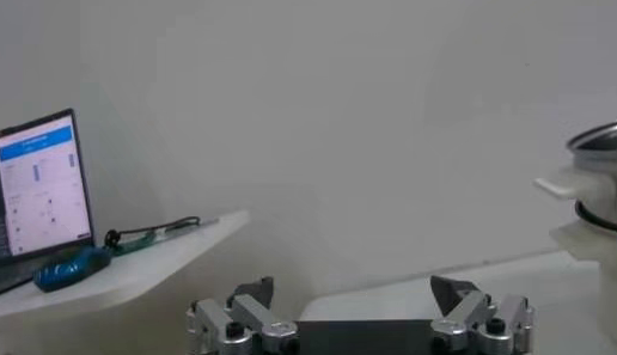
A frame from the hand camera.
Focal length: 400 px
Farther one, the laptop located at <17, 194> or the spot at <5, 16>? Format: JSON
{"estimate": "spot at <5, 16>"}

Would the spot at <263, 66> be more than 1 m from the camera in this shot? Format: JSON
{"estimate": false}

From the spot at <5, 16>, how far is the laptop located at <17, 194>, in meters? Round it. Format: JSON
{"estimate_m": 0.39}

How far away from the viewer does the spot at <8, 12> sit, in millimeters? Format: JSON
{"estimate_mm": 855}

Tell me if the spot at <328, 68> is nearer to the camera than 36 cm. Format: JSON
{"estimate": false}

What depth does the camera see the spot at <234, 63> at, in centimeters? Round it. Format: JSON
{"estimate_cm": 76}

